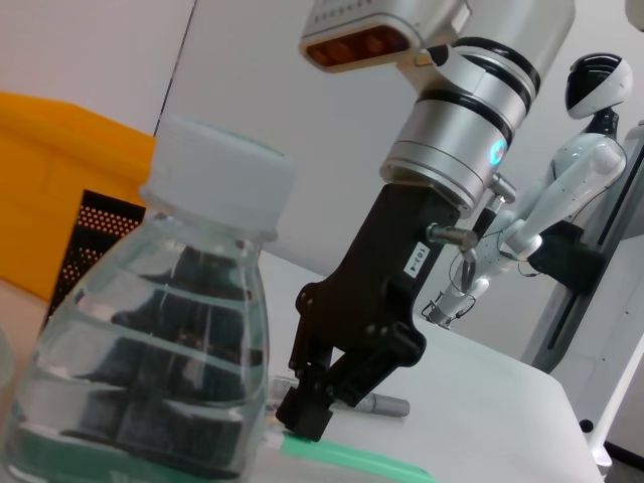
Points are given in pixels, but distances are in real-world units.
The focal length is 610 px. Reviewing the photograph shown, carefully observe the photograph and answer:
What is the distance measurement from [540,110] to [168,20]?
2.035 metres

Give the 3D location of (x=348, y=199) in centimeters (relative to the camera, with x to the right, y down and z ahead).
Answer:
(4.4, -5.9, 80.9)

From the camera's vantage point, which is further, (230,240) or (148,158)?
(148,158)

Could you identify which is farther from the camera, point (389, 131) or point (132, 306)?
point (389, 131)

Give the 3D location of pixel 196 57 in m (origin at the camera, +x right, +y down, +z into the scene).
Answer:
(-0.158, -0.249, 0.822)

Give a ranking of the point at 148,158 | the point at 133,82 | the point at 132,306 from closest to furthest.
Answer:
1. the point at 132,306
2. the point at 148,158
3. the point at 133,82

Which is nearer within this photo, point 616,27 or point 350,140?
point 350,140

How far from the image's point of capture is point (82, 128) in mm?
537

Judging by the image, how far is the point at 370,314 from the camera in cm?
34.9

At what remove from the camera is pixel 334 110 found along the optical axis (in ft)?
2.612

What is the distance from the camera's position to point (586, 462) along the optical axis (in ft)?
1.696

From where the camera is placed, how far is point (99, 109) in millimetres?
701

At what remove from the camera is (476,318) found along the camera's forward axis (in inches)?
99.05

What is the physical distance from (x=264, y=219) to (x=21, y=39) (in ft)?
1.687

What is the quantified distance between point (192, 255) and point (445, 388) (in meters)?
0.469

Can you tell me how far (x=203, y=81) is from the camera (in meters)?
0.825

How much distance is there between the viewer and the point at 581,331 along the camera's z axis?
191.0 cm

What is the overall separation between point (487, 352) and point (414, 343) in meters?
0.408

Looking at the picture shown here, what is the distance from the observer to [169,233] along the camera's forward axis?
0.129m

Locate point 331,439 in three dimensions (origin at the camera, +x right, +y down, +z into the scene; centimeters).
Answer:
(1.0, 12.5, 39.5)

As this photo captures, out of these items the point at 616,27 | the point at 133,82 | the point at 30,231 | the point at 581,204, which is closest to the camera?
the point at 30,231

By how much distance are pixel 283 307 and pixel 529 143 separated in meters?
2.147
